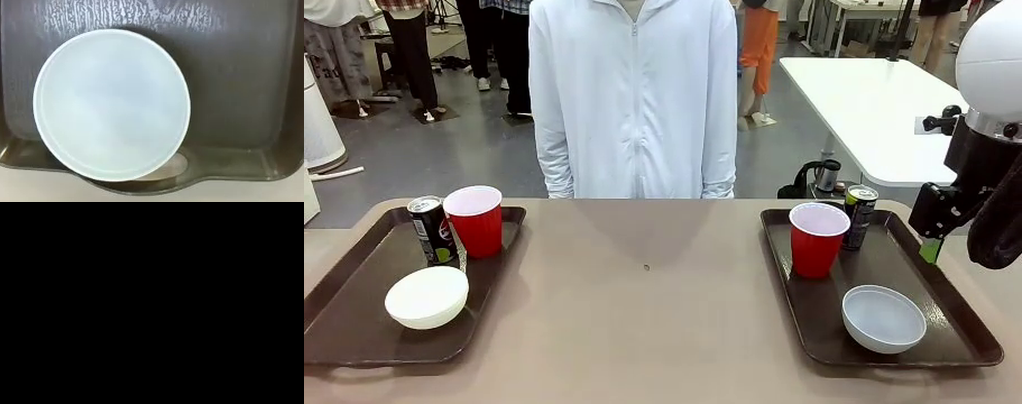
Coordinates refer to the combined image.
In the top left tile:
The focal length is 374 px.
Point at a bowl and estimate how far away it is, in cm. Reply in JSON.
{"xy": [111, 104], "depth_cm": 30.0}
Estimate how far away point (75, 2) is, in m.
0.277
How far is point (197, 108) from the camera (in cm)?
31.6
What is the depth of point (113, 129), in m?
0.302
